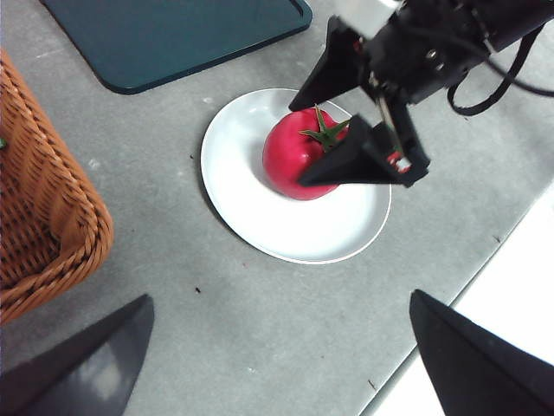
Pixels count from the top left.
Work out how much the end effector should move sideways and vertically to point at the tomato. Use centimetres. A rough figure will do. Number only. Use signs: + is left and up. -2, 2
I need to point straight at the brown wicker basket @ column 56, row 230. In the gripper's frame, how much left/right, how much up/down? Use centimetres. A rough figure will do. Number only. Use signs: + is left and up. 16, -4
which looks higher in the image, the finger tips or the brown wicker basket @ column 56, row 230 the brown wicker basket @ column 56, row 230
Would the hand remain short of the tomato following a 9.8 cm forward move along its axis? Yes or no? yes
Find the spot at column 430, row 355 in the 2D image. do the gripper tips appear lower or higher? higher
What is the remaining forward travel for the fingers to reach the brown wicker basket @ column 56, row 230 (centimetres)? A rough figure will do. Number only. 15
